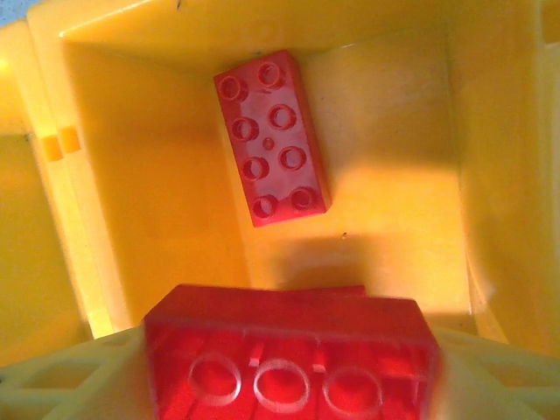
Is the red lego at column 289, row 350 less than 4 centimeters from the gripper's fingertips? yes
